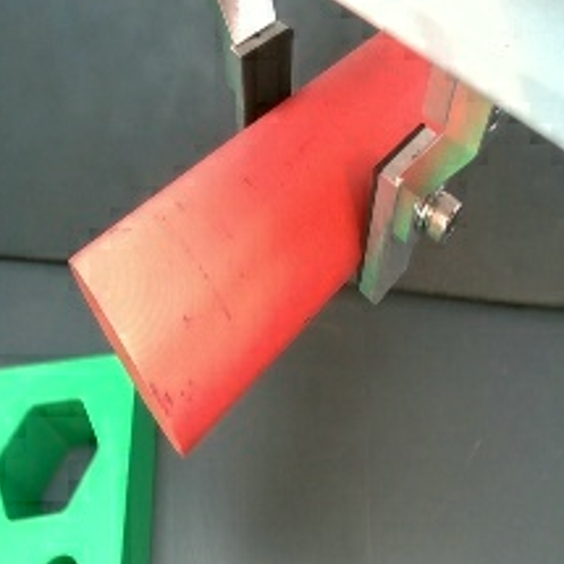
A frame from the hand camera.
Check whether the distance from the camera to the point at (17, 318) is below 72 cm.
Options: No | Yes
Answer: Yes
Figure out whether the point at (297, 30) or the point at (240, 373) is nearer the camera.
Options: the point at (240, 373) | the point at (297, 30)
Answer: the point at (240, 373)
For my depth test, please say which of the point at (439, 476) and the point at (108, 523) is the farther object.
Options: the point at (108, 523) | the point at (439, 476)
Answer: the point at (439, 476)
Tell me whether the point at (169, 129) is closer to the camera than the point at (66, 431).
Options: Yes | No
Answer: No
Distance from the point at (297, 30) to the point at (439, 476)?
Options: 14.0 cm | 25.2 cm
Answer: 25.2 cm
